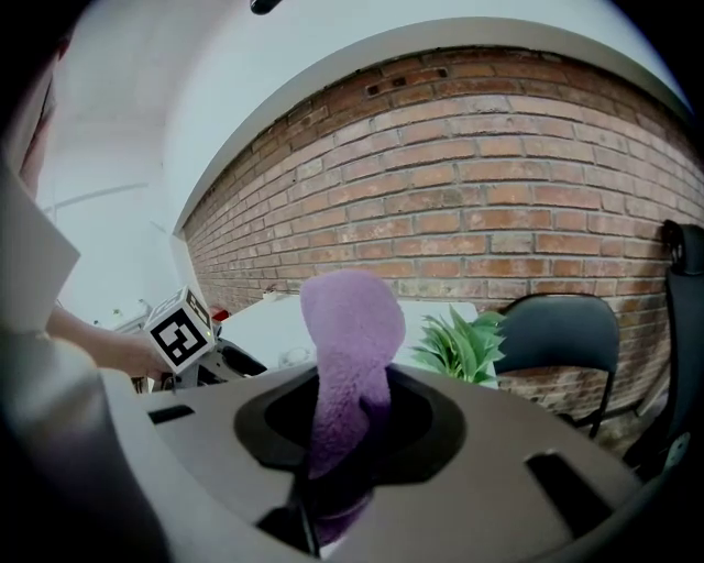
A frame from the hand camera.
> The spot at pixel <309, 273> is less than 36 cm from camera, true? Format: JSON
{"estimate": false}
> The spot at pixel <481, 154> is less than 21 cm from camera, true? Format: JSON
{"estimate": false}
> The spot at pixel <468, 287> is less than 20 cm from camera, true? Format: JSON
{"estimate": false}
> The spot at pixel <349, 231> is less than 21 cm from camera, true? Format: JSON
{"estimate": false}
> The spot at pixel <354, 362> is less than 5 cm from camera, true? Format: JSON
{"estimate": false}
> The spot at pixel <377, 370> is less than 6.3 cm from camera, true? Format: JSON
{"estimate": false}
